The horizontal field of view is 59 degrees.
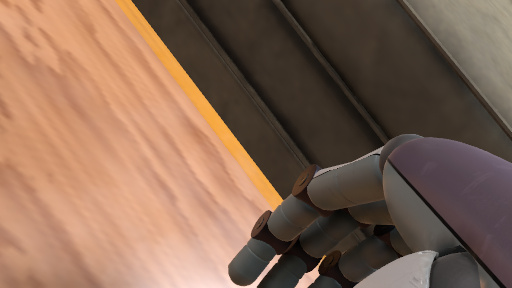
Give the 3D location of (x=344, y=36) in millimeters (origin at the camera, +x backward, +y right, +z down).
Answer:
(-558, 109, -132)

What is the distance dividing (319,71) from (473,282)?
0.57 m

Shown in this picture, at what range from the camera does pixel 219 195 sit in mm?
298

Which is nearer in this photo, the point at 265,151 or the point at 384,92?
the point at 384,92

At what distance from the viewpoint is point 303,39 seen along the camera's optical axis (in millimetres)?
600

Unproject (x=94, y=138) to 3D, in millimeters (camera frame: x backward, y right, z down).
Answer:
(-265, -94, -3)

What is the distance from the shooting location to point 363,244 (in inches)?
7.61

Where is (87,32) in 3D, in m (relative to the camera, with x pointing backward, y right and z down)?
(-0.306, -0.113, -0.075)

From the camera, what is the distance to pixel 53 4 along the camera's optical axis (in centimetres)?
30.1

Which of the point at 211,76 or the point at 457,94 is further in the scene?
the point at 211,76

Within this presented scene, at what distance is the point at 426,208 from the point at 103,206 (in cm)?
19.2

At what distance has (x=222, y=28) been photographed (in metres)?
0.70

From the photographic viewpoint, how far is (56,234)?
0.22 meters

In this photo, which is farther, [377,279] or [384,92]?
[384,92]

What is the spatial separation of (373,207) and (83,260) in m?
0.14

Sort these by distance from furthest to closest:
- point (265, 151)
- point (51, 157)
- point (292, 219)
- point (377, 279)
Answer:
point (265, 151) > point (51, 157) > point (292, 219) > point (377, 279)

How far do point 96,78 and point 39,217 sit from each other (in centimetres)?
10.3

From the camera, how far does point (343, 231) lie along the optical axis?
193mm

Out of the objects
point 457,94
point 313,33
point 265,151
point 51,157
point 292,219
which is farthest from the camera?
point 265,151

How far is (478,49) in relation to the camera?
0.54 meters

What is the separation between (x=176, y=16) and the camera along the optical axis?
72.3 cm

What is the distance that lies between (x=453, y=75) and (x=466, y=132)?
66 millimetres

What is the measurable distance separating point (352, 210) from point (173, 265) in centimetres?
11.5
